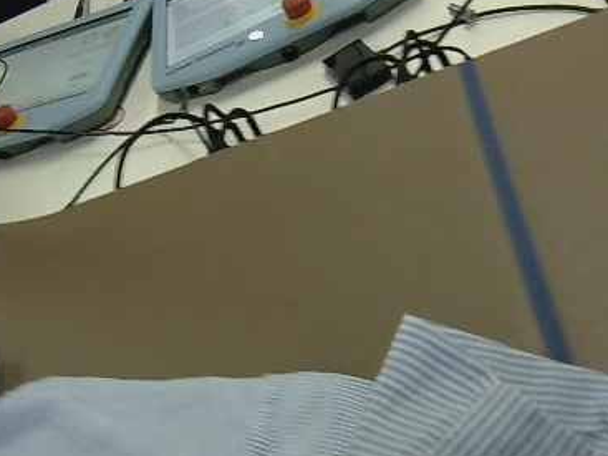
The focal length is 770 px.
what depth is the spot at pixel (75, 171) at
81.5 centimeters.
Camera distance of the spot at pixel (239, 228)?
47.0 centimeters.
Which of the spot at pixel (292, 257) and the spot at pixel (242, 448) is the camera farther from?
The spot at pixel (292, 257).
